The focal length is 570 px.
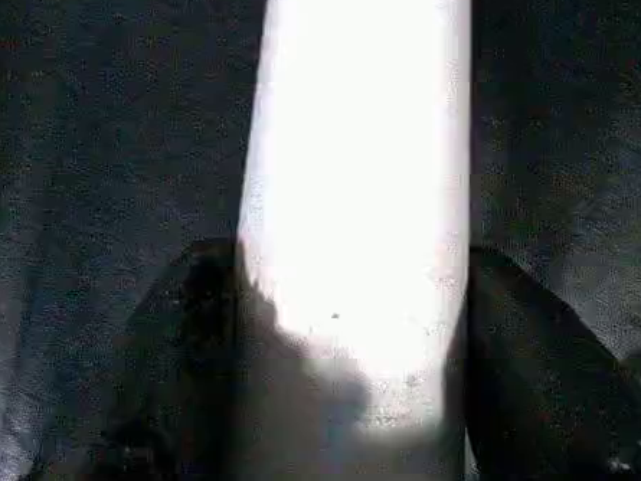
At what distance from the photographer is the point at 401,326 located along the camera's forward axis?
8.2 cm

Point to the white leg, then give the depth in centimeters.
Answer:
(360,149), 8.5 centimeters

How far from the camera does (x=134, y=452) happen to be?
0.061 m

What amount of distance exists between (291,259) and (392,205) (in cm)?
1.7

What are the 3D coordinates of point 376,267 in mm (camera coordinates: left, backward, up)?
(-8, -82, -4)

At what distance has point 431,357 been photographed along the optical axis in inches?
3.26

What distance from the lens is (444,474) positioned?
0.083 meters

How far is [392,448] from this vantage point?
0.259ft

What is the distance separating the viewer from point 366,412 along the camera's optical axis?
0.259 ft

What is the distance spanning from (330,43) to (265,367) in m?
0.052

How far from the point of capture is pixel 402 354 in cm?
8.1

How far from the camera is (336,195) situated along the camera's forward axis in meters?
0.084

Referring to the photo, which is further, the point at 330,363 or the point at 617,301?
the point at 617,301

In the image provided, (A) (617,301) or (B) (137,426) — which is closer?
(B) (137,426)

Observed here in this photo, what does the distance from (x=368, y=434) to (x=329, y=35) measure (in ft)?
0.200

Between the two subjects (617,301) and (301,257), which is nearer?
(301,257)

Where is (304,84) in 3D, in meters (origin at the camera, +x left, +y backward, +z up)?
(0.003, -0.090, 0.025)
